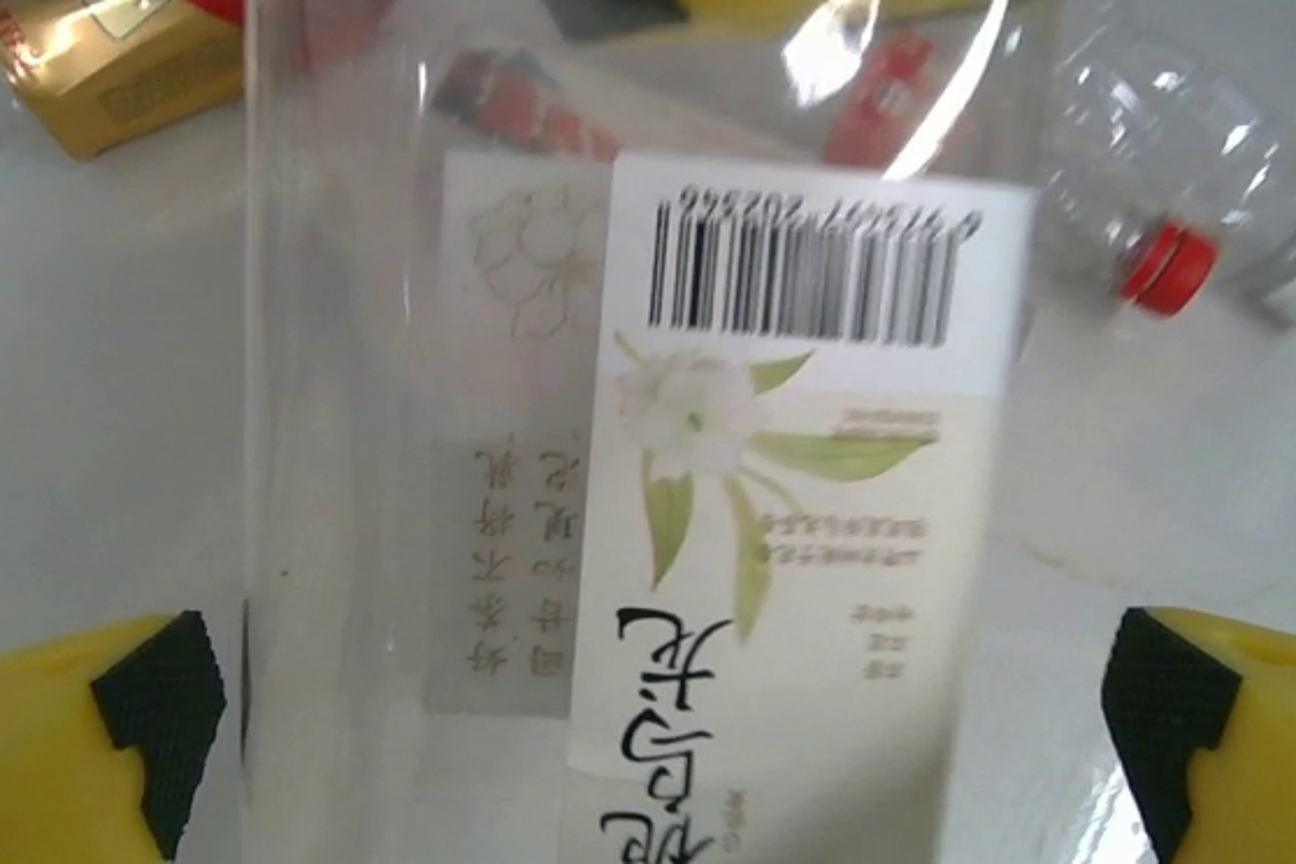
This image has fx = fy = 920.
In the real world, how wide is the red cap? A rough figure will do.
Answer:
I'd estimate 22 millimetres.
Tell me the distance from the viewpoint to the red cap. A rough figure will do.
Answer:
I'd say 288 millimetres.
